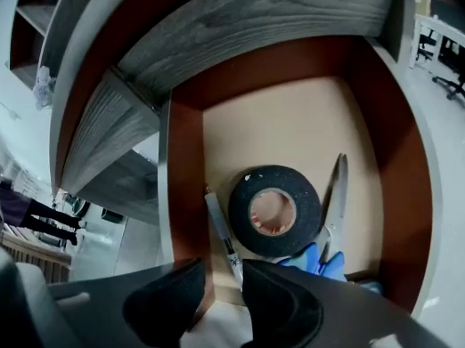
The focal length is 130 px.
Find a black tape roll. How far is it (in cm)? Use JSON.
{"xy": [276, 178], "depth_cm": 9.5}
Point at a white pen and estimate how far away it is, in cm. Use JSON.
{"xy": [219, 222], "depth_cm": 12.5}
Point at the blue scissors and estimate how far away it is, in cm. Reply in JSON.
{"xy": [322, 257], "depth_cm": 8.3}
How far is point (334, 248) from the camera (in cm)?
7.9
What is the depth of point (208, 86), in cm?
11.6
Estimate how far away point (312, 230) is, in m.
0.084
